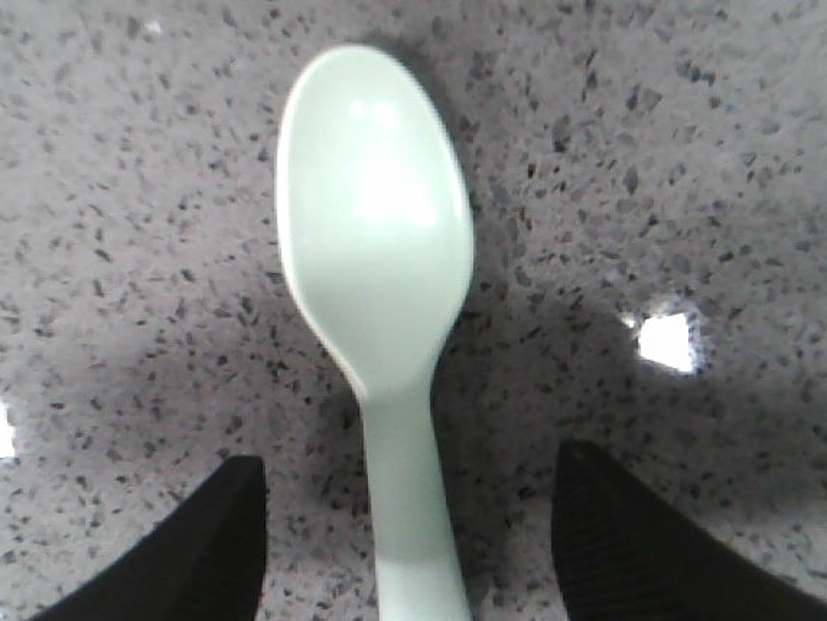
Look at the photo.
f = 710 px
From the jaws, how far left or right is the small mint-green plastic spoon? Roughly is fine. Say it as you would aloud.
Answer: five millimetres left
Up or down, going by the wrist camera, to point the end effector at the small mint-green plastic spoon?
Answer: up
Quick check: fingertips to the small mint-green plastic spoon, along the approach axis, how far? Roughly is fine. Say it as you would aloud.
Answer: twenty millimetres
